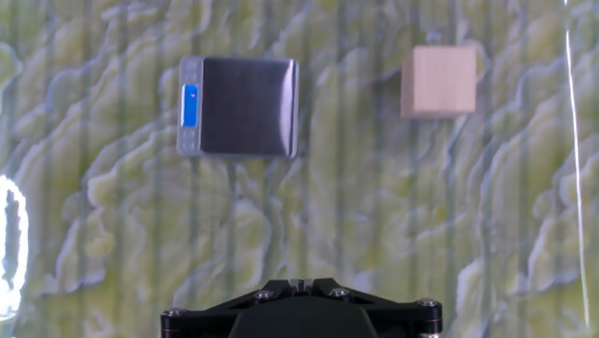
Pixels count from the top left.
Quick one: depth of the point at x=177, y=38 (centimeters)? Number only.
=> 48.1
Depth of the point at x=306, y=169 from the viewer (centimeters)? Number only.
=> 47.7
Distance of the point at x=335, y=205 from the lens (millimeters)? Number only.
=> 475
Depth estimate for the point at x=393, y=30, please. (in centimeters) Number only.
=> 47.8
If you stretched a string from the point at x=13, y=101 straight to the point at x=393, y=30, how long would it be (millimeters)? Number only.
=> 423
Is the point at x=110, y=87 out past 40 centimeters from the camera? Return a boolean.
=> True
